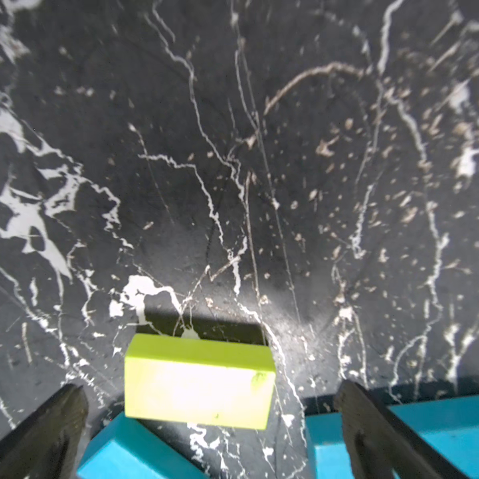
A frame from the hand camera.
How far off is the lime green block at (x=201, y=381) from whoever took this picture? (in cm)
11 cm

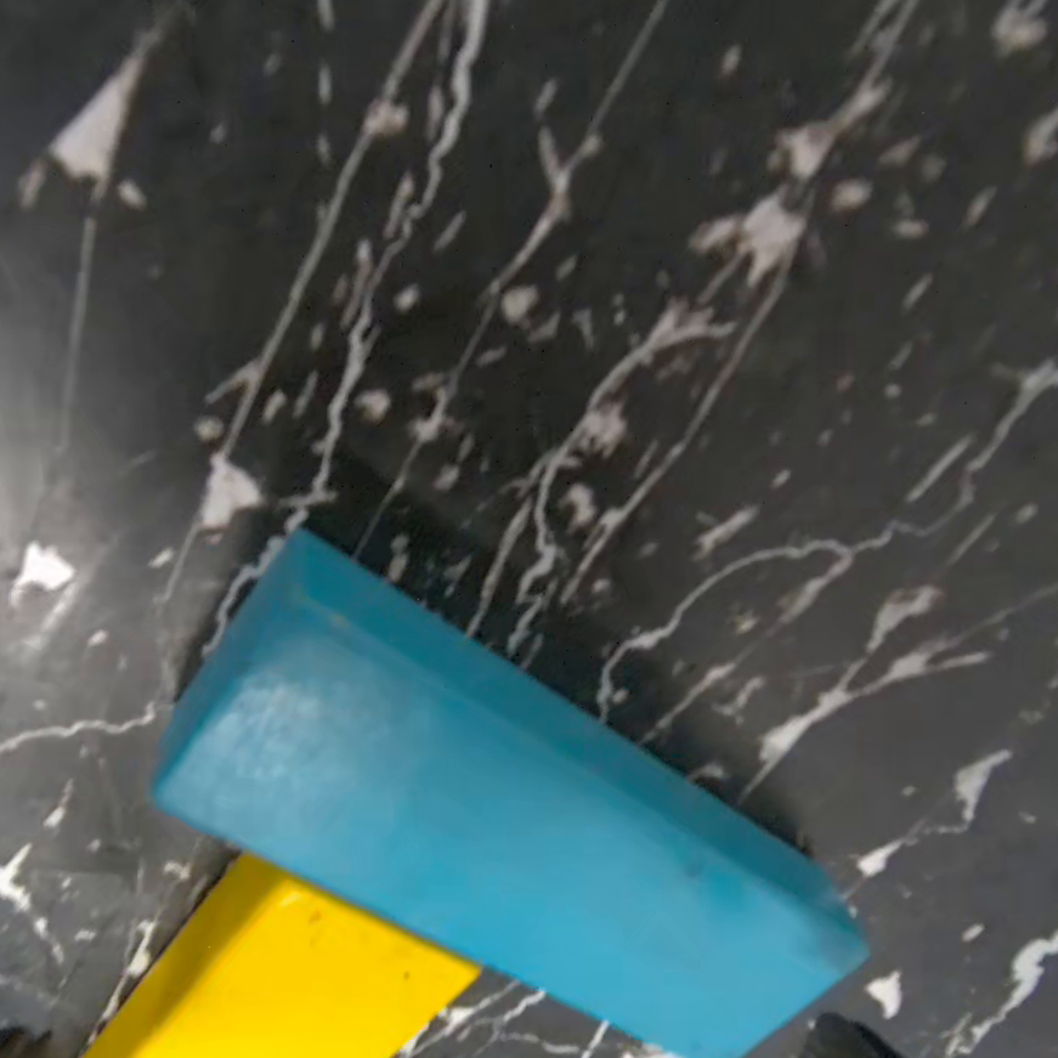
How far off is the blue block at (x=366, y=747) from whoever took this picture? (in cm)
9 cm

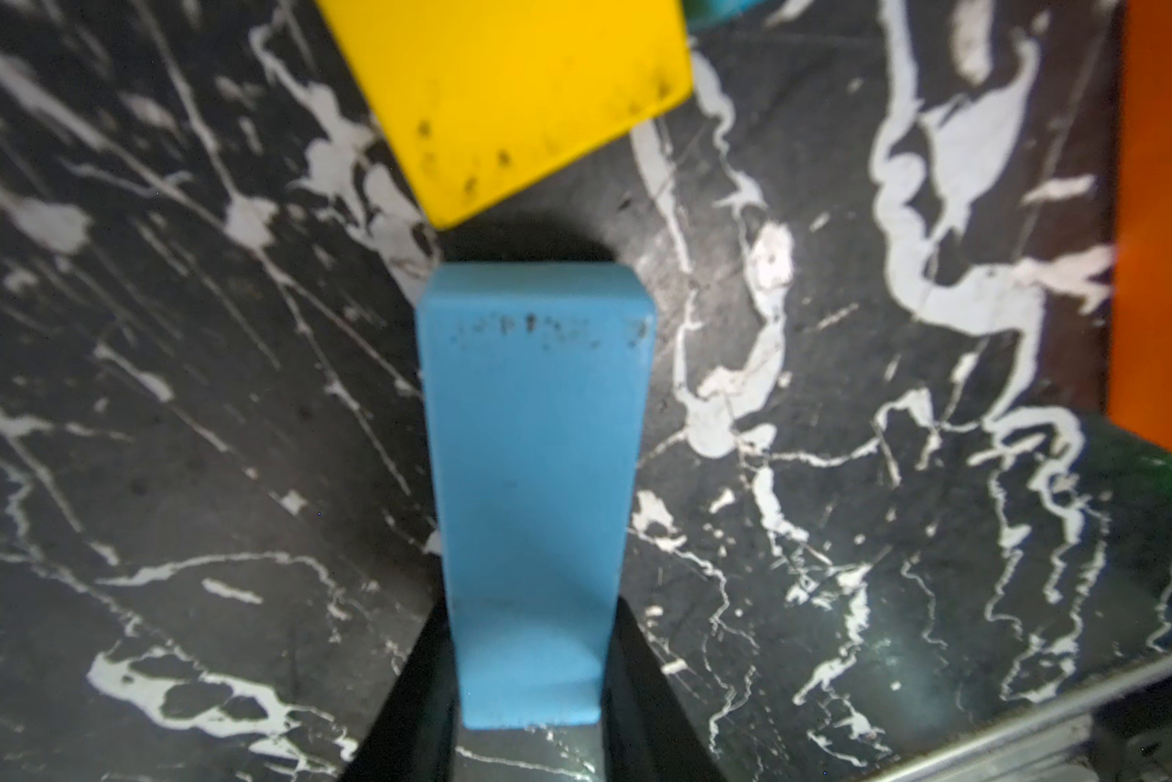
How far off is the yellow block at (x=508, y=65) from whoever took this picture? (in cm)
4 cm

